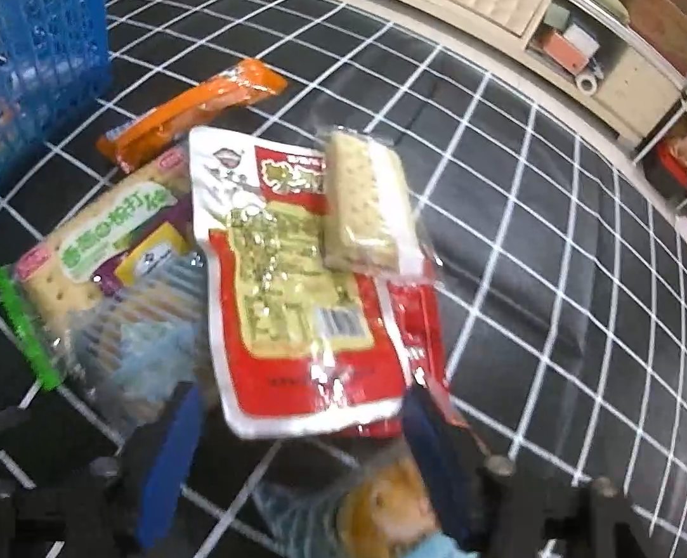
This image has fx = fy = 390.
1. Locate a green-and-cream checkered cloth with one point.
No green-and-cream checkered cloth visible.
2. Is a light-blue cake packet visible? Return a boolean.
True
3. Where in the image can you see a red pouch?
(x=292, y=290)
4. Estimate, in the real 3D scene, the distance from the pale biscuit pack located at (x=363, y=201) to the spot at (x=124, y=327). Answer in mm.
112 mm.
